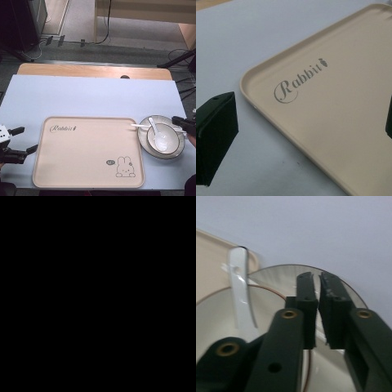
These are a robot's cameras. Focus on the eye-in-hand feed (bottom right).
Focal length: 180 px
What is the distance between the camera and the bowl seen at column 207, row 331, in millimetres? Close to 162 millimetres.
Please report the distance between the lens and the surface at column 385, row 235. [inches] About 9 inches.
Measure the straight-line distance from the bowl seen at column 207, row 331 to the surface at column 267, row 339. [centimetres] Close to 12 centimetres.
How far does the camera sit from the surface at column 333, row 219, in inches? The surface at column 333, row 219 sits about 11 inches away.
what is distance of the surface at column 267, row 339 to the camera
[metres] 0.06 metres from the camera.
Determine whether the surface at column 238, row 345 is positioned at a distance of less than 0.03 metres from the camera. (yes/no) no
